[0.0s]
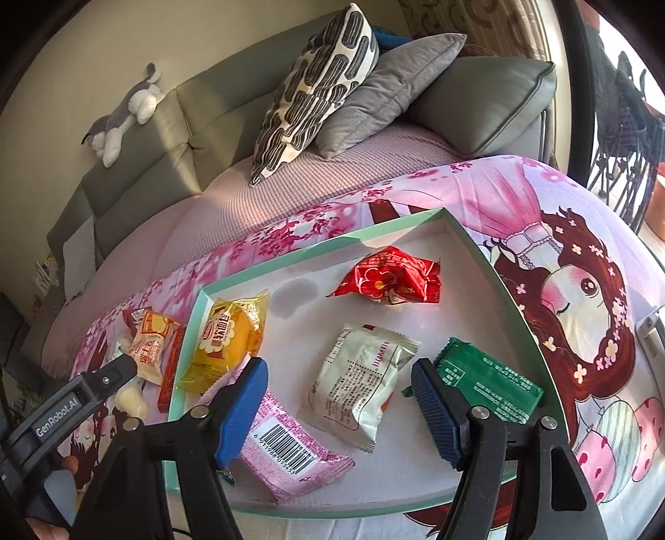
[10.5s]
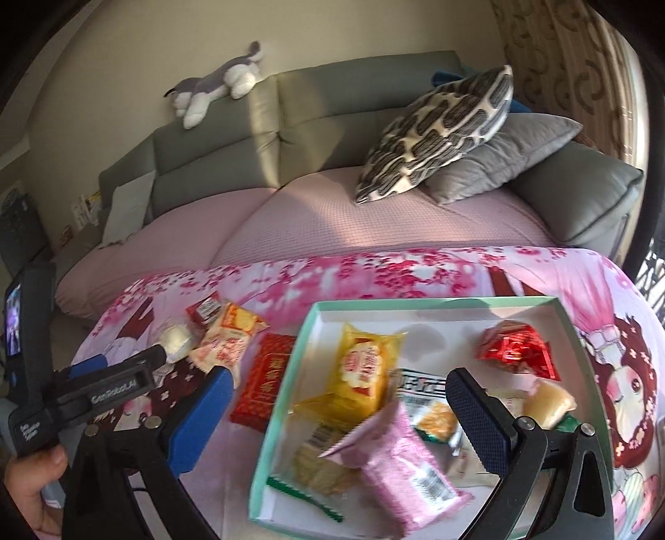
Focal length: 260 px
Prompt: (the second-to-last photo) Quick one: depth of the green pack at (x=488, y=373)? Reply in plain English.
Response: The range from the camera to the green pack at (x=488, y=373) is 12.7 centimeters.

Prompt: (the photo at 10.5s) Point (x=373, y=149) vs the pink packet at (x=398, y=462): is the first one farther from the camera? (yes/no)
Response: Yes.

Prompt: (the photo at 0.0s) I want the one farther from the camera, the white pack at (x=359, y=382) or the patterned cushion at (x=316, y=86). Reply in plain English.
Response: Comparing the patterned cushion at (x=316, y=86) and the white pack at (x=359, y=382), the more distant object is the patterned cushion.

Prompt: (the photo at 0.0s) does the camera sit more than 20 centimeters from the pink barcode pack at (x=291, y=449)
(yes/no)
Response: No.

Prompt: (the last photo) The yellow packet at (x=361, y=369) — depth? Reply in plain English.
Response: The yellow packet at (x=361, y=369) sits 18.3 centimeters from the camera.

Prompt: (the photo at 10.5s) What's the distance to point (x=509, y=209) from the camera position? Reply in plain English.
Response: The depth of point (x=509, y=209) is 40.6 centimeters.

